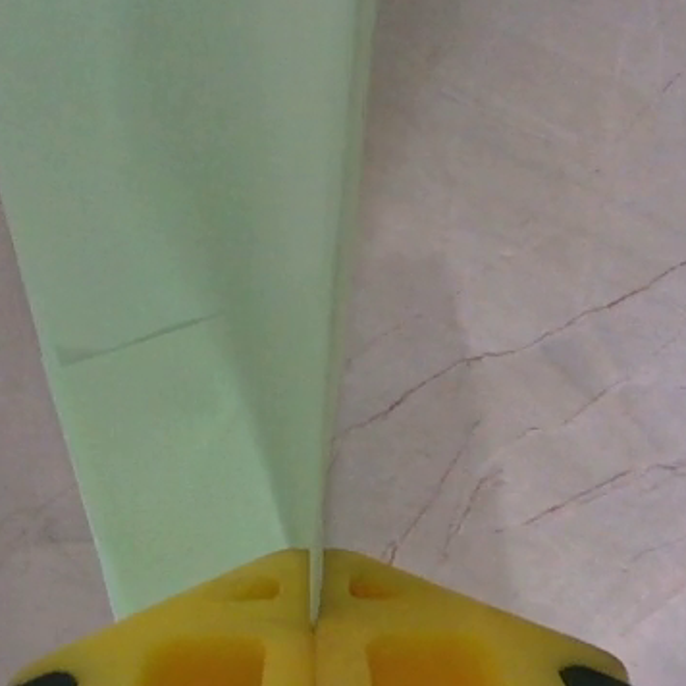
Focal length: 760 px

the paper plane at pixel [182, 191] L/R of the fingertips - left
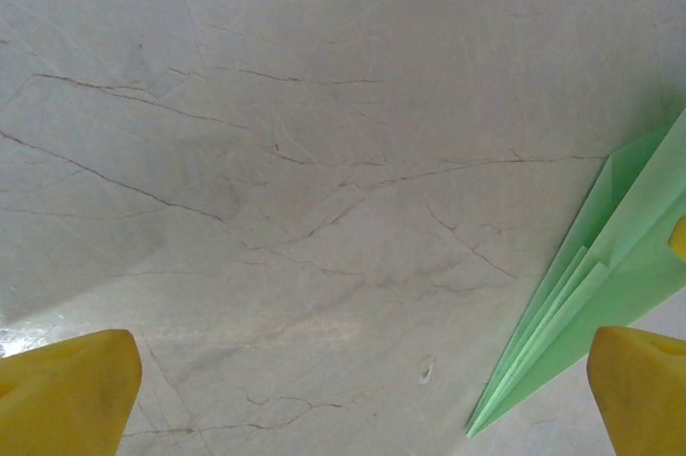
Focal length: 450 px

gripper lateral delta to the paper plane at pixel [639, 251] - right: 12.4 cm
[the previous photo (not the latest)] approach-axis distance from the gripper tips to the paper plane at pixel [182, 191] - 3.8 cm
